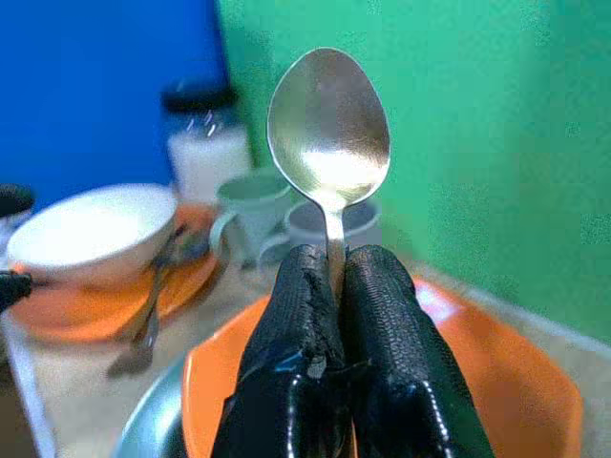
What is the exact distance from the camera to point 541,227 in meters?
0.274

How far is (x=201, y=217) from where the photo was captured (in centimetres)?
48.4

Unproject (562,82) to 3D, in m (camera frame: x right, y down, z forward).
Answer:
(0.155, -0.086, 0.233)

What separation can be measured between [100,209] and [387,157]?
418 millimetres

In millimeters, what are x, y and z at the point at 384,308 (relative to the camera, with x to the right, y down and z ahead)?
(14, 15, 69)

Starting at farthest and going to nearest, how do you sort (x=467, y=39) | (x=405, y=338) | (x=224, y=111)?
(x=224, y=111) > (x=467, y=39) > (x=405, y=338)

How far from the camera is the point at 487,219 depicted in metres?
0.305

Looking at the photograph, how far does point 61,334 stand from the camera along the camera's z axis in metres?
0.323

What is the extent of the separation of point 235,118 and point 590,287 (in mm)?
425

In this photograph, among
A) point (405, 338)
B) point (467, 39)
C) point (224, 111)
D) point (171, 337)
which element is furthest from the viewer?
point (224, 111)

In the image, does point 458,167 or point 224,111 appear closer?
point 458,167

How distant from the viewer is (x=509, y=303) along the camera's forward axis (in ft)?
1.052

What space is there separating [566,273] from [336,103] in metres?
0.241

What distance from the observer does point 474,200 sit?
12.13 inches

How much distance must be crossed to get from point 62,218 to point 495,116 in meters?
0.446

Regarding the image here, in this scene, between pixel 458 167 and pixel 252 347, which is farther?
pixel 458 167

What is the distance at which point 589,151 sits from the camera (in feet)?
0.774

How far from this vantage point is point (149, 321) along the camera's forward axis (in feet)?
1.116

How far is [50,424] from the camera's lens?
280 mm

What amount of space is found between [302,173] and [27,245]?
0.399 m

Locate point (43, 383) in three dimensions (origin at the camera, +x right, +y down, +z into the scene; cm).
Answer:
(-21.2, 12.8, 31.2)

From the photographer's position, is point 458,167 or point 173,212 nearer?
point 458,167

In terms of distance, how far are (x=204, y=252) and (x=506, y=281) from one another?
0.299 meters
